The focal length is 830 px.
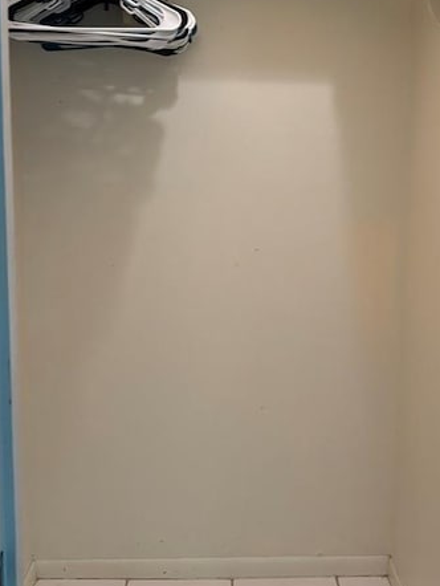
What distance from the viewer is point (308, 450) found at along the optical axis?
9.13ft

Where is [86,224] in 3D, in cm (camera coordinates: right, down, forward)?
(-41, -21, 262)

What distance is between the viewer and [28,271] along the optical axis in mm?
2643

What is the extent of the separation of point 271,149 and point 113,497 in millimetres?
1256

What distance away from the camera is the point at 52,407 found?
2743 millimetres

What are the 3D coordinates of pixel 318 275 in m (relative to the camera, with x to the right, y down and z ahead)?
(0.32, -0.06, 2.65)

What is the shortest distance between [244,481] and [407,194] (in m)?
1.09

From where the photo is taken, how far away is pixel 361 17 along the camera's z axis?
248cm

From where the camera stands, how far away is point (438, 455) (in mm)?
2218

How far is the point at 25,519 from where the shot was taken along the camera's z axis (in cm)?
281

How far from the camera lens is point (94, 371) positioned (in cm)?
272

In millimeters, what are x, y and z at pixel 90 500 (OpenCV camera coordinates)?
(-423, 681, 2816)

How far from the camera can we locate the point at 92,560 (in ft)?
9.33

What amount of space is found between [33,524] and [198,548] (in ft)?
1.79

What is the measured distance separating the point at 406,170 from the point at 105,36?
1.03 metres

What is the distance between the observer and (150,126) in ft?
8.36

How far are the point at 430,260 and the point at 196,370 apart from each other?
854 mm

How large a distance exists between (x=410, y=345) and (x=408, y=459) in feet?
1.17
